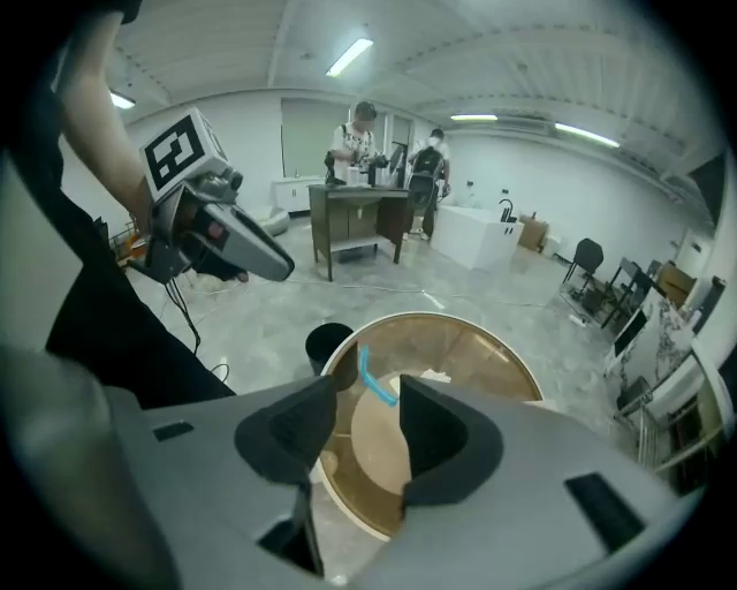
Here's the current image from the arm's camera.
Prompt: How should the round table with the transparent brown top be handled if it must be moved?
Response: Clear it first, then lift it carefully.

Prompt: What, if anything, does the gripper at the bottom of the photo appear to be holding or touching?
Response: A thin, bent blue item appears between its jaws, though contact is unclear.

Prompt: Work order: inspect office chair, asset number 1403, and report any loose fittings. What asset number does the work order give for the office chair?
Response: The work order gives the asset number 1403.

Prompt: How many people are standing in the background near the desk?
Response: There are two people standing in the background.

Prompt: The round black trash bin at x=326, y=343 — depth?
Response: Estimated at 0.82 m.

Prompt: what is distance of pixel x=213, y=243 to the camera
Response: 0.11 m.

